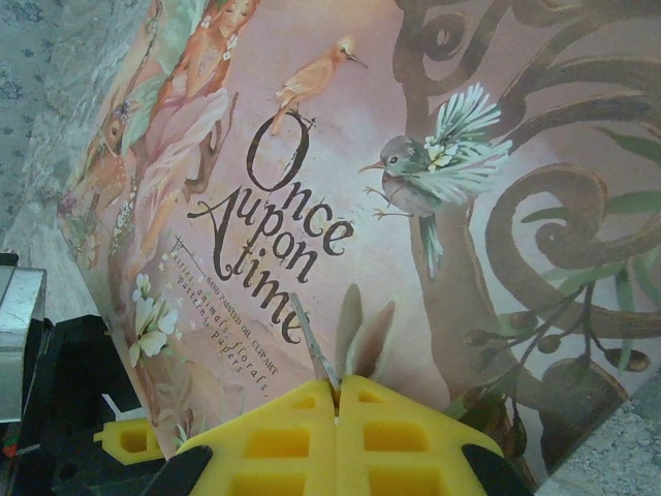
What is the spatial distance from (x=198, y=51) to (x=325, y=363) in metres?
0.140

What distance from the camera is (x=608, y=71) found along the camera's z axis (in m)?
0.082

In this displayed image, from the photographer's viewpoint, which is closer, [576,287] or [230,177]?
[576,287]

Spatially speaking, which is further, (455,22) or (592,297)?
(455,22)

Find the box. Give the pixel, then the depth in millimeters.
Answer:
[496, 207], 91 millimeters

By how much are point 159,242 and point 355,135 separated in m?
0.095

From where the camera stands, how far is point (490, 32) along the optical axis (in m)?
0.097

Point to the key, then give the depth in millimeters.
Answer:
(312,346), 111 millimeters

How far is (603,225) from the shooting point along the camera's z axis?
7.9 cm

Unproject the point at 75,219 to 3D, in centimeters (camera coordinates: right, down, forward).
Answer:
(-13.9, -1.6, 21.7)

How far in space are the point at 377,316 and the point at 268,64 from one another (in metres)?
0.098

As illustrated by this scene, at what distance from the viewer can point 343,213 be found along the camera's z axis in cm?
11.5

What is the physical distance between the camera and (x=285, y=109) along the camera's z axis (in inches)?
5.28

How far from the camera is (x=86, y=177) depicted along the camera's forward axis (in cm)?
21.8

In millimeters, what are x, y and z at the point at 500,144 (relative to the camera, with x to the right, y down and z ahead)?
(39, -24, 92)

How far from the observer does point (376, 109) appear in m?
0.114

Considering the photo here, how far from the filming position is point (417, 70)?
0.108 metres

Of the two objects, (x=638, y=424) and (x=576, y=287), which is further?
(x=638, y=424)

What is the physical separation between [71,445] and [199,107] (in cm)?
14.1
